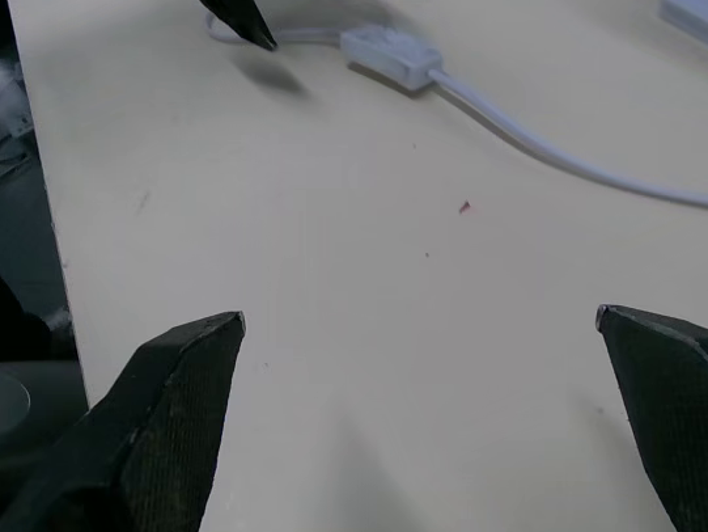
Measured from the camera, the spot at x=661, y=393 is 79 mm away.
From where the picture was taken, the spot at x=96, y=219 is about 251 mm away.
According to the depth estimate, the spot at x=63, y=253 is 241 mm from the camera.
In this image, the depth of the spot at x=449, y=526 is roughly 142 mm.
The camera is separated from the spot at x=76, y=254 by 239 mm.
